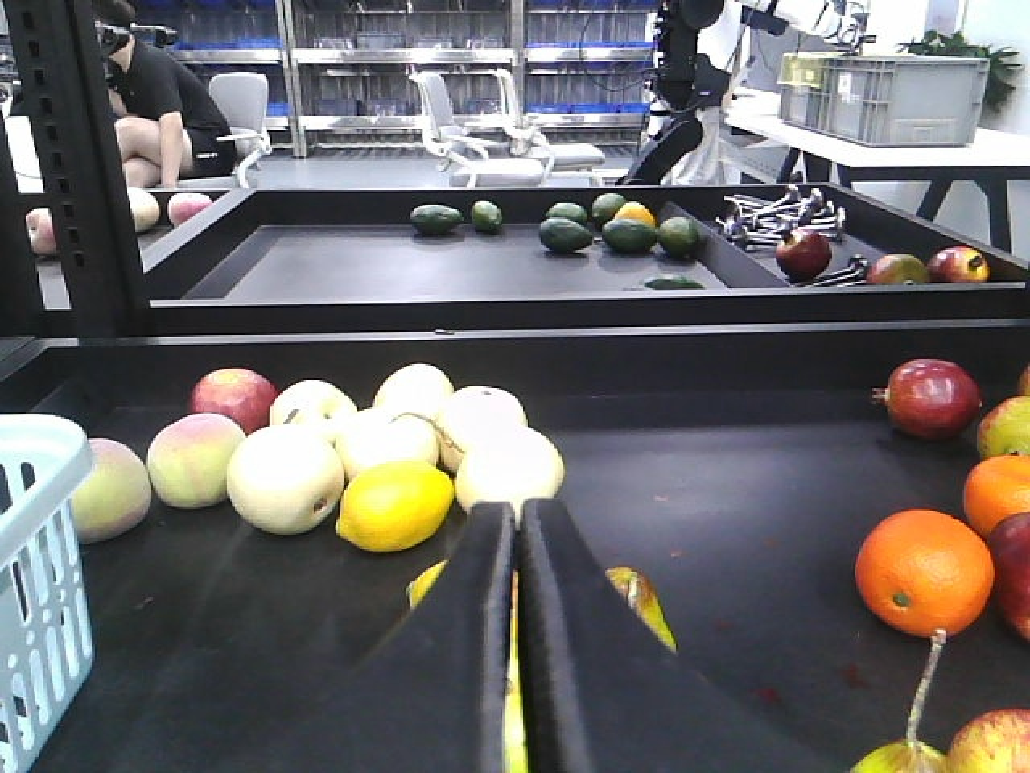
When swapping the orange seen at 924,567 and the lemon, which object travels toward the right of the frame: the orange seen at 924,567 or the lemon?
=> the lemon
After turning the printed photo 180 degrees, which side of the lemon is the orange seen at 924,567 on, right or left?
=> left
